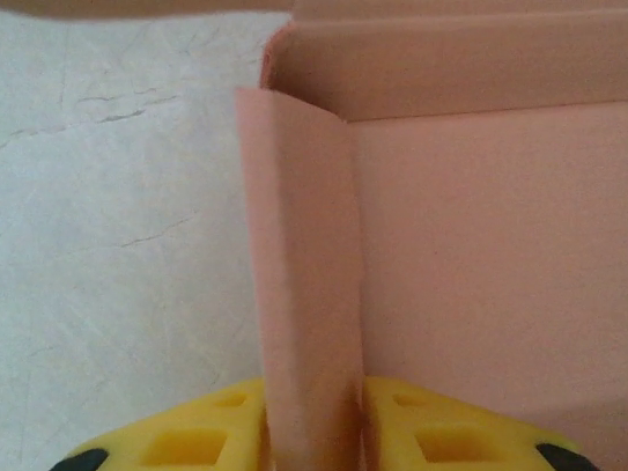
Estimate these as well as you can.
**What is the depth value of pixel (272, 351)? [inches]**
About 2.6 in from the camera.

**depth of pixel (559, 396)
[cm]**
It's about 11.3 cm away.

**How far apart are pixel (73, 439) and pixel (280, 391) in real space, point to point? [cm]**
Looks like 6.8 cm.

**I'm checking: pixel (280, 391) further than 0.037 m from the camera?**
Yes.

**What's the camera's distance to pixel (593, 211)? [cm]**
Close to 11.0 cm.

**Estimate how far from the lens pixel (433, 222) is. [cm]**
Depth: 10.5 cm.

